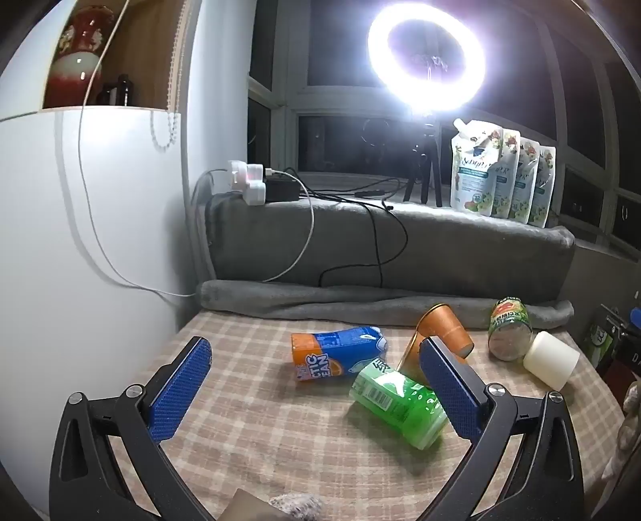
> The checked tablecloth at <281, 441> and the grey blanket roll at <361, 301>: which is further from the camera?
grey blanket roll
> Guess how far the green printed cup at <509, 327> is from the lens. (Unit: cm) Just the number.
28.9
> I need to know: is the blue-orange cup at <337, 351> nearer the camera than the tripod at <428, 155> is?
yes
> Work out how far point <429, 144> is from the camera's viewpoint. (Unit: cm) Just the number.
41.3
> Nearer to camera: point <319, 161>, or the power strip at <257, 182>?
power strip at <257, 182>
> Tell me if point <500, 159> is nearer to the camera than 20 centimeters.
no
